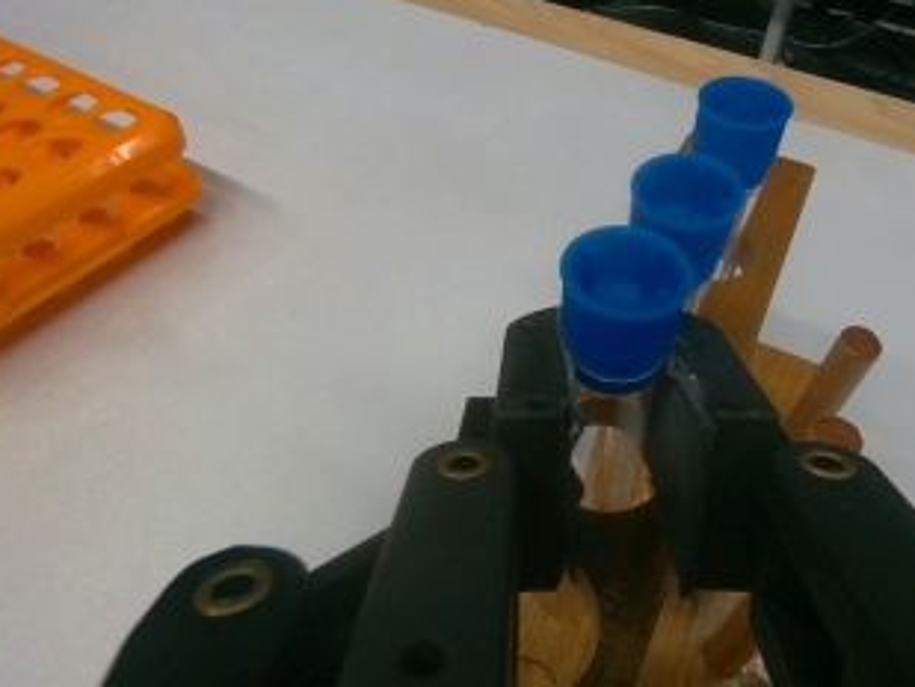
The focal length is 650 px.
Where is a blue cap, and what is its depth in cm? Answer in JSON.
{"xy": [685, 190], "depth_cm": 7.9}
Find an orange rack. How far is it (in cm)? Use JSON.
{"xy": [54, 176], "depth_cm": 21.3}
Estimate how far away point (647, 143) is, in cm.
32.4
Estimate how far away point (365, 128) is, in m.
0.324
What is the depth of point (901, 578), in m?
0.053
